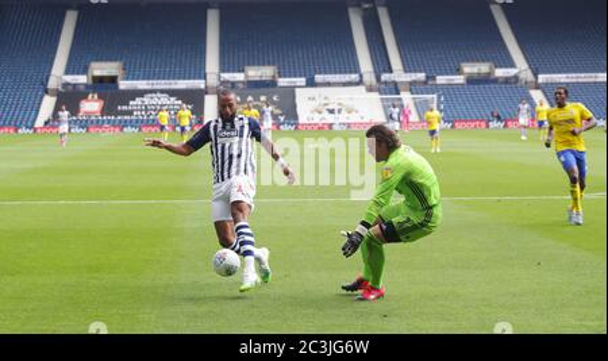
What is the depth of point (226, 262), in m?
9.25
